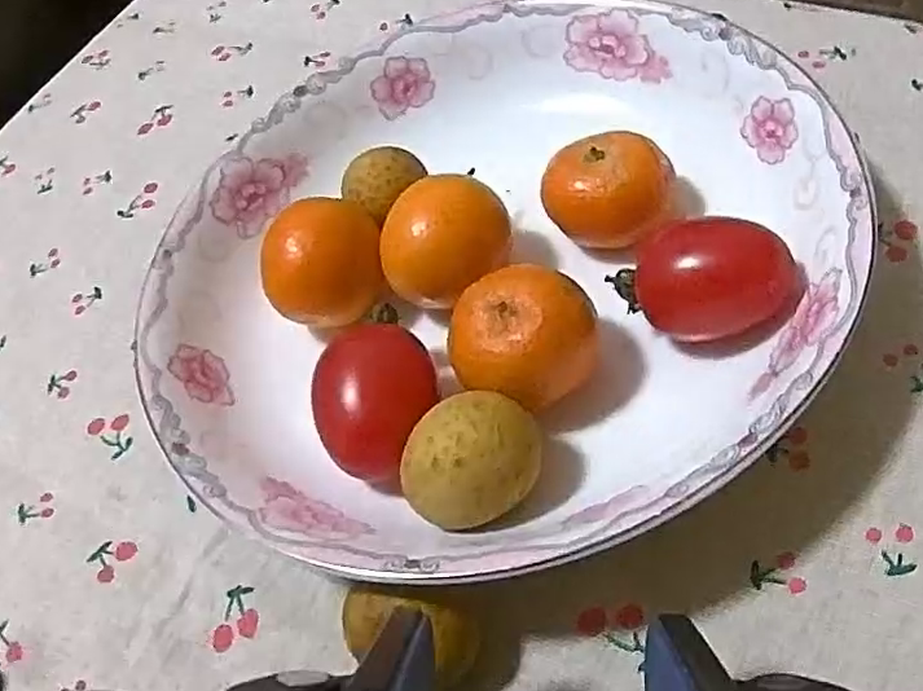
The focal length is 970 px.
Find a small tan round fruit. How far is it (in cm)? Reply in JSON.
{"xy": [473, 454], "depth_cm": 19.8}
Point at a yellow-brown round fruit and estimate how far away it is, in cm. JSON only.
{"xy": [458, 654], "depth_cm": 19.5}
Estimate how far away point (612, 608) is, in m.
0.208
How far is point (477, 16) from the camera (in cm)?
28.3
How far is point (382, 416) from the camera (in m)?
0.213
